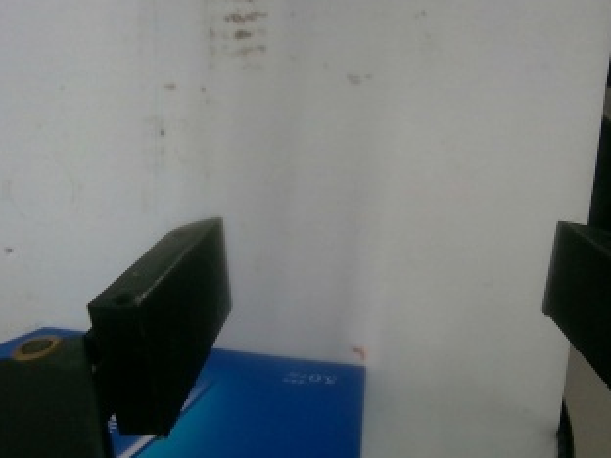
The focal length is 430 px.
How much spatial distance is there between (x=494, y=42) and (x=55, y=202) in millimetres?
324

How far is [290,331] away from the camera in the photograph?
305 mm

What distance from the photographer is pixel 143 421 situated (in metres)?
0.08

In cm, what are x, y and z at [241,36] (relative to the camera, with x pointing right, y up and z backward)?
(-4.2, 12.9, -28.8)

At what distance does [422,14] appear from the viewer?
0.27m

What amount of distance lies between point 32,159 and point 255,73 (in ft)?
0.57

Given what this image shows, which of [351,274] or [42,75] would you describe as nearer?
[351,274]

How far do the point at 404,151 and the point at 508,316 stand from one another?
0.439ft

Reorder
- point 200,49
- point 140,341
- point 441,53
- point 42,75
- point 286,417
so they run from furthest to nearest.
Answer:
point 42,75
point 200,49
point 441,53
point 286,417
point 140,341

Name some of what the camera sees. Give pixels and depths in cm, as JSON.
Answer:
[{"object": "blue box", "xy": [253, 406], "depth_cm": 24.5}]

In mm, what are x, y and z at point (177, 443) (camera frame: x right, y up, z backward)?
(-62, -105, -214)

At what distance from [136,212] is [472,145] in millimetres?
238

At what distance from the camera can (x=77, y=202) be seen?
321 millimetres

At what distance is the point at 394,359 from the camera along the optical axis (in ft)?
0.97

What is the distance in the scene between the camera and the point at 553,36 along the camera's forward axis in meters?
0.26

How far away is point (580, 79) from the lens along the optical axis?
0.844ft

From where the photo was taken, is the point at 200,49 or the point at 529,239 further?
the point at 200,49

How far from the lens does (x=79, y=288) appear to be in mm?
329
